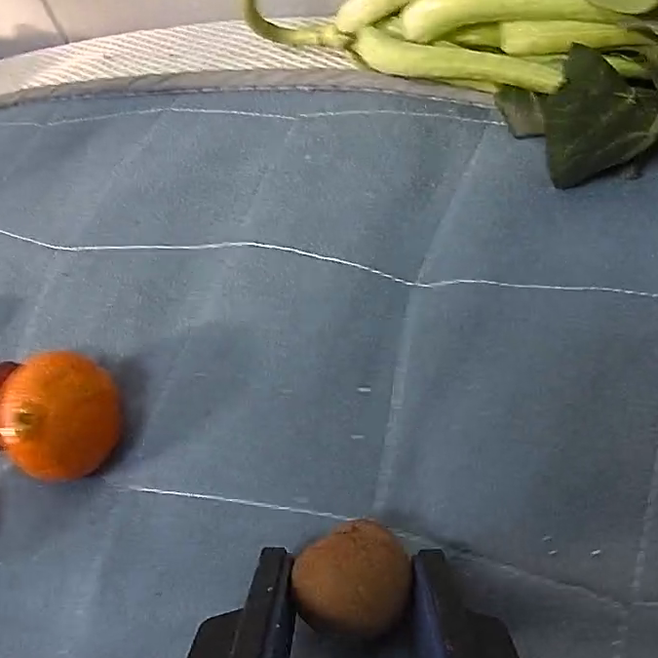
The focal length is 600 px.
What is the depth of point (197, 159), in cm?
19.9
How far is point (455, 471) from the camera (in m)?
0.13
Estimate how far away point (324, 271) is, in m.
0.17
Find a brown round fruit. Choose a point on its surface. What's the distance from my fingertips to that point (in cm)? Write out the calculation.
Where the fingertips would meet: pixel (349, 573), depth ≈ 12.9 cm
Brown round fruit: pixel (350, 580), depth ≈ 10.8 cm
Ahead = object depth − fingertip depth = 10.8 − 12.9 = -2.1 cm
Right of the fingertips ≈ 0.0 cm
Down from the fingertips ≈ -0.5 cm
Straight-line distance = √(ahead² + right² + down²) = √((-2.1)² + 0.0² + (-0.5)²) = 2.2 cm
